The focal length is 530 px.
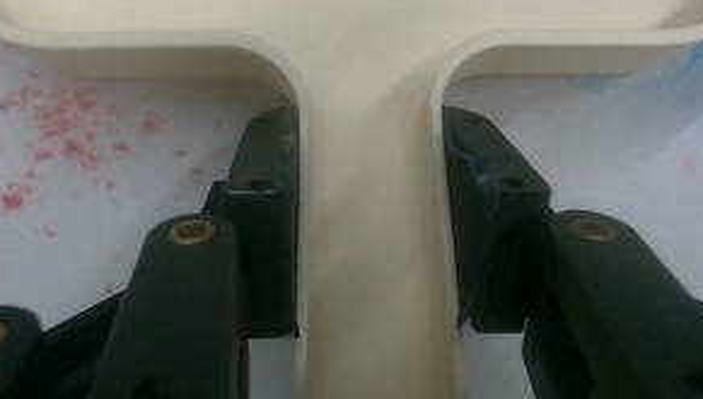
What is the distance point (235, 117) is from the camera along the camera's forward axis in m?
0.118

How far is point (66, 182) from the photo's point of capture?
0.114m

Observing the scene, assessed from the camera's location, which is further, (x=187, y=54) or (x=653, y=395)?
(x=187, y=54)

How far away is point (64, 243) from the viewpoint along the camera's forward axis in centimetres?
11.2

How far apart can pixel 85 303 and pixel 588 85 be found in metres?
0.123

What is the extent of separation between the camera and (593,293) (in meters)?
0.058

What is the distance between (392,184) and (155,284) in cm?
5.5

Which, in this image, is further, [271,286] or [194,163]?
[194,163]

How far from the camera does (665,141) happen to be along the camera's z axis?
121mm

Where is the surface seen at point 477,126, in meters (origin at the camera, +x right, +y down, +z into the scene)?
(0.022, -0.013, 0.091)

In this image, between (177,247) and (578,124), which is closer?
(177,247)

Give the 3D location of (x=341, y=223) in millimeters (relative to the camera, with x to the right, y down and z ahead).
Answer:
(-2, 5, 101)

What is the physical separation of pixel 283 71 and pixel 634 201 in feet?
0.276

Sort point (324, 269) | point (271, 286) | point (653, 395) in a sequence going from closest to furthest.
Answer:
point (653, 395) → point (271, 286) → point (324, 269)

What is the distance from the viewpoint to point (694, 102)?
12.3cm

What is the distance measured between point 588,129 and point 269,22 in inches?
2.97

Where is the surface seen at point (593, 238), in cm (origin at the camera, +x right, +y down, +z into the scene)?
(3.1, 0.5, 6.7)

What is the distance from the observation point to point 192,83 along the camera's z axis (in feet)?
0.387

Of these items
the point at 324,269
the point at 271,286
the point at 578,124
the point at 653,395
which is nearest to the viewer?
the point at 653,395

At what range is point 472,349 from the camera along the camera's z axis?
106mm

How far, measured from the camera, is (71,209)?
113mm

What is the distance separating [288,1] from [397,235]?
0.052 meters

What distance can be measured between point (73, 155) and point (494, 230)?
0.093 metres
